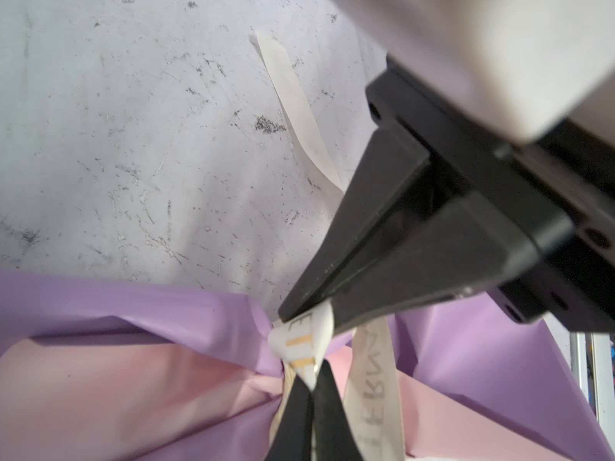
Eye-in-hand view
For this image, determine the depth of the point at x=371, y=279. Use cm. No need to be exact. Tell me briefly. The estimated depth of the point at x=371, y=279 from the camera is 8 cm.
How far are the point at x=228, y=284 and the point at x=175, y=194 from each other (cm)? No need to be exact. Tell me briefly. The point at x=228, y=284 and the point at x=175, y=194 are 8 cm apart.
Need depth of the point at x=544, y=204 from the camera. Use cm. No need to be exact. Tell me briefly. Measured from the camera, the point at x=544, y=204 is 6 cm away.
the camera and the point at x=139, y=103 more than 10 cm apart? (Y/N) Y.
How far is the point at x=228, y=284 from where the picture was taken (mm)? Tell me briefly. The distance from the camera to the point at x=228, y=284 is 196 mm.
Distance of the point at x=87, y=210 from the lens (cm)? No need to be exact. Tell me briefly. The point at x=87, y=210 is at a depth of 19 cm.
